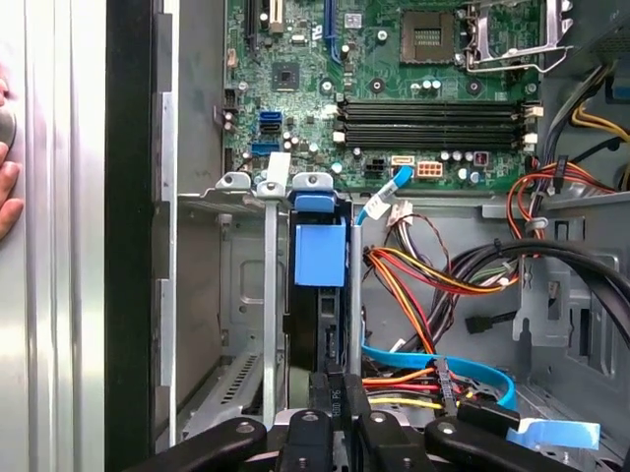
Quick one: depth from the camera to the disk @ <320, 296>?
about 0.172 metres
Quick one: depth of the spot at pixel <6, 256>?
about 0.335 metres
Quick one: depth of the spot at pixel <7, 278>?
about 0.335 metres
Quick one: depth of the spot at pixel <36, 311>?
about 0.336 metres
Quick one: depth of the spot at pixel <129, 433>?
about 0.155 metres
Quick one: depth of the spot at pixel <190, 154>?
about 0.248 metres
